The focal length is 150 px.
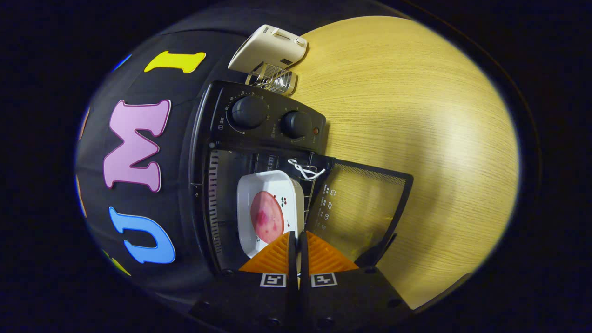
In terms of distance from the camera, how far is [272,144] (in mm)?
150

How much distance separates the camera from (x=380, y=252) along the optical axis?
119 mm

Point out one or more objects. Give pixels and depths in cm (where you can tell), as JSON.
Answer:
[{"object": "white cord", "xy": [304, 173]}, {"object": "white dish", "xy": [270, 185]}, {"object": "wire rack", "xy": [310, 195]}, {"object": "small red light", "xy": [315, 130], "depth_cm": 18.6}, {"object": "cream pop-up toaster", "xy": [270, 48]}, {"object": "light wooden bench", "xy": [417, 138], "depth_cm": 11.8}]

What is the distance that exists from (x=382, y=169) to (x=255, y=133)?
137 millimetres

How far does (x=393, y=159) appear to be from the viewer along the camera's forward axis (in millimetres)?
137

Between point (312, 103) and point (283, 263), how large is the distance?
0.26 meters

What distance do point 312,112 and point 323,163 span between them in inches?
2.98

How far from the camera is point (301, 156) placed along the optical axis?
7.13 inches

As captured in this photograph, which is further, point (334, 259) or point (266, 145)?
point (266, 145)

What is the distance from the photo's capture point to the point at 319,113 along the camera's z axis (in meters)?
0.19

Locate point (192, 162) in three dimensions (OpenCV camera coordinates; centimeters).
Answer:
(-8.8, -0.5, 10.5)

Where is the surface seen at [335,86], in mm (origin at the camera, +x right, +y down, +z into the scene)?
(64, -152, 208)

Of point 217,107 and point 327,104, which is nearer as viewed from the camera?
point 217,107

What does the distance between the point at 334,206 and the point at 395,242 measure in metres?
0.10

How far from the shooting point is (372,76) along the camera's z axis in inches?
6.27

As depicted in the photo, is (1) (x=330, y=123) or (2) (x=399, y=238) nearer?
(2) (x=399, y=238)

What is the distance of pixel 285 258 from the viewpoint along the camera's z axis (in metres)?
0.09

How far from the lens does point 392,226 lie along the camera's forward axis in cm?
12.1
